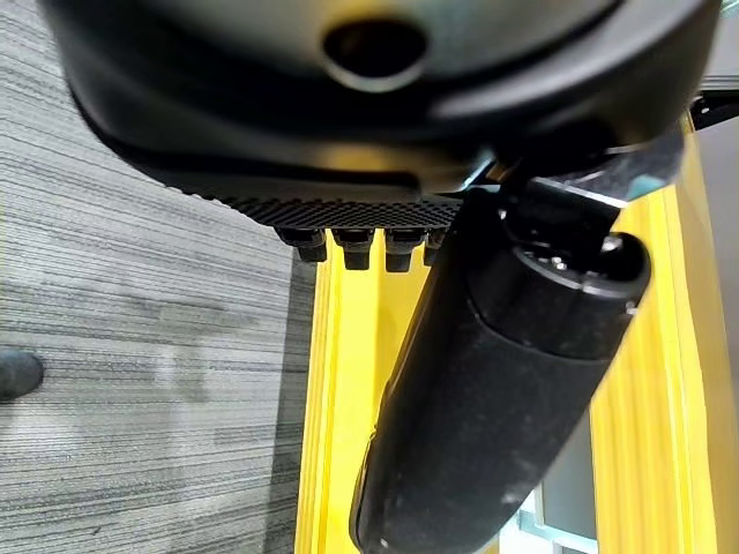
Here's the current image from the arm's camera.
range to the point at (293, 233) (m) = 0.124
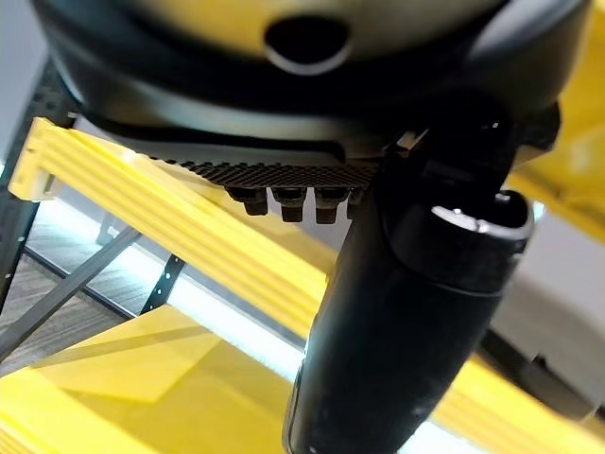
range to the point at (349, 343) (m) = 0.076
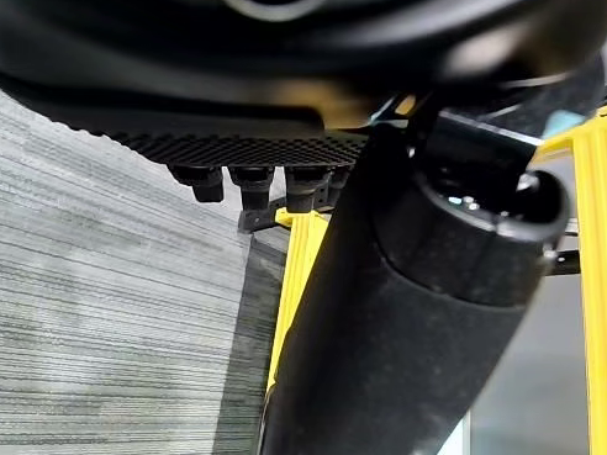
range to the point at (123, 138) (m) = 0.073
